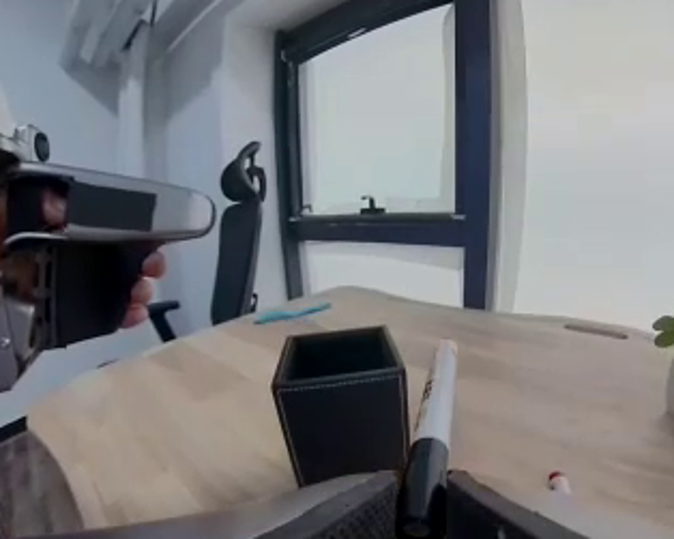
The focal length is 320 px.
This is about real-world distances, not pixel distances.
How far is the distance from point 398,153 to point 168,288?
5.543 ft

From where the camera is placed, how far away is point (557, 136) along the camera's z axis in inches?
29.23

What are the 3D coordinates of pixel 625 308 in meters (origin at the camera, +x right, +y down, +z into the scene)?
(0.780, 0.085, 0.657)

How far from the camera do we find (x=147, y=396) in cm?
42.9

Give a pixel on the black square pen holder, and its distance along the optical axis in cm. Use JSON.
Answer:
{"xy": [340, 400], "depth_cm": 19.7}

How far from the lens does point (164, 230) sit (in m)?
0.168

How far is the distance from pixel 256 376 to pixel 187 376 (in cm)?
11.7

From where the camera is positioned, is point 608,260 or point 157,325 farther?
point 157,325

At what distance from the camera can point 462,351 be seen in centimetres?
45.6

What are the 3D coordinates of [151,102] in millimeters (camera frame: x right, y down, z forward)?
(-1045, -921, 1692)

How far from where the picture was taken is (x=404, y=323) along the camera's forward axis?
1.997 feet

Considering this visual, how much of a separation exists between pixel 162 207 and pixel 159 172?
193.0cm

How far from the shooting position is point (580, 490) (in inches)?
6.71

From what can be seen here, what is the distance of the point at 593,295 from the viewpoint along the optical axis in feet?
2.367

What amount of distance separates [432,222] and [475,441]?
840 millimetres

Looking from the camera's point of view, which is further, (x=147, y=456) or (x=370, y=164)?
(x=370, y=164)

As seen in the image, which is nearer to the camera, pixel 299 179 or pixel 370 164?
pixel 370 164

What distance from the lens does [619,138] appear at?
0.619m

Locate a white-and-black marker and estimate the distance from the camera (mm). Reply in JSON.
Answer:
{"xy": [430, 406], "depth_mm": 123}
